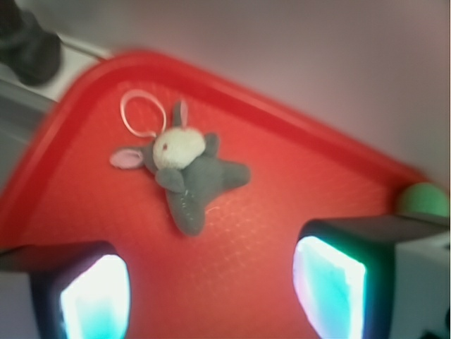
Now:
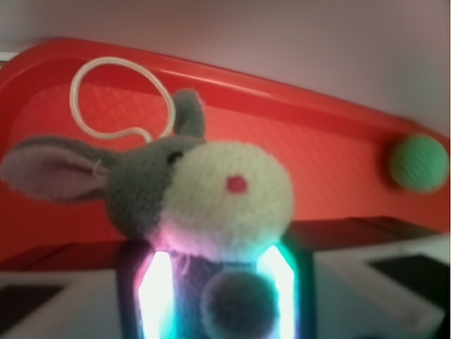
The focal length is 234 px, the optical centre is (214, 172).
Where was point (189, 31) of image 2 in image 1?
[247, 63]
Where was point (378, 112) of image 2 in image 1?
[390, 158]
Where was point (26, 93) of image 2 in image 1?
[114, 81]
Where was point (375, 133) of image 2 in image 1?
[385, 176]
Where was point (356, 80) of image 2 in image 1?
[371, 124]
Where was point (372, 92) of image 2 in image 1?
[384, 137]
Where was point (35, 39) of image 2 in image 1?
[133, 45]
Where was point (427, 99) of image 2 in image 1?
[433, 151]
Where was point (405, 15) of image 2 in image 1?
[411, 72]
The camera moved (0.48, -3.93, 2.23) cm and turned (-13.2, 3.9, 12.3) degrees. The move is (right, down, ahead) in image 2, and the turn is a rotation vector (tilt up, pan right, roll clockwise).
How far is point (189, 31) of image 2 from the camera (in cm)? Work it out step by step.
Same point in image 1: (247, 63)
Lens distortion: small
With the camera's turn undone = (247, 63) rotated by (13.2, -3.9, -12.3) degrees = (201, -15)
Disparity in y = -15 - 31 = -46 px
Pixels from centre = -15 - 172 = -187 px
Depth = (focal length × move down - pixels from centre × move ahead) / disparity = (234 × (-3.93) - (-187) × 2.23) / (-46) = (-919.62 - (-417.01)) / (-46) = -502.61 / (-46) = 10.9 cm
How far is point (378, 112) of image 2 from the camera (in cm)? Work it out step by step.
Same point in image 1: (390, 158)
Lens distortion: too large to triangulate
Depth ≈ 15.5 cm
